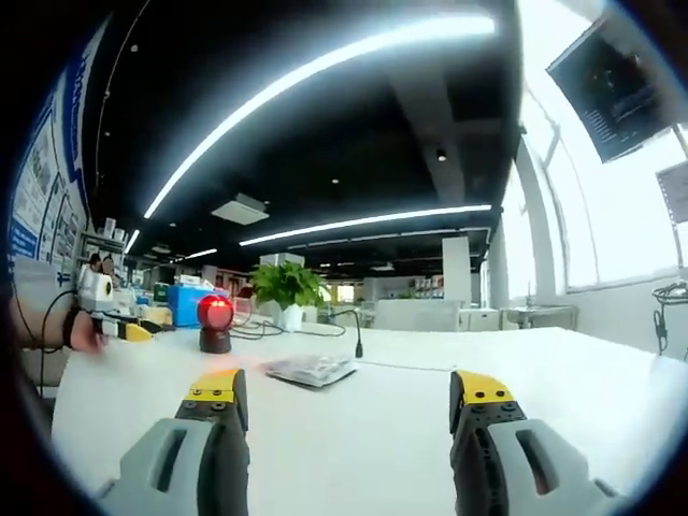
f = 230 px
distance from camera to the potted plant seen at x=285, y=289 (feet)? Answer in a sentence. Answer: Seen from the camera, the potted plant seen at x=285, y=289 lies at a depth of 3.1 feet.
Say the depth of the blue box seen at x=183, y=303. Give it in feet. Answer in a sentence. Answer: The blue box seen at x=183, y=303 is at a depth of 2.0 feet.
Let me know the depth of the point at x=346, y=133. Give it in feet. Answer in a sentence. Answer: The z-distance from the camera to the point at x=346, y=133 is 7.8 feet.
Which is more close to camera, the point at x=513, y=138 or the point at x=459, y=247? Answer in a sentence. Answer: The nearer to the camera, of the point at x=513, y=138 and the point at x=459, y=247, is the point at x=513, y=138.
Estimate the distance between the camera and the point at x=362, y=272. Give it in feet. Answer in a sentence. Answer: The distance between the lens and the point at x=362, y=272 is 18.1 feet.
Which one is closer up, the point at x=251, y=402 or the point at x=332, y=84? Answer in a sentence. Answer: Comparing the point at x=251, y=402 with the point at x=332, y=84, the nearer to the camera is the point at x=251, y=402.
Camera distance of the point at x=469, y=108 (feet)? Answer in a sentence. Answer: The point at x=469, y=108 appears at a camera distance of 5.9 feet.
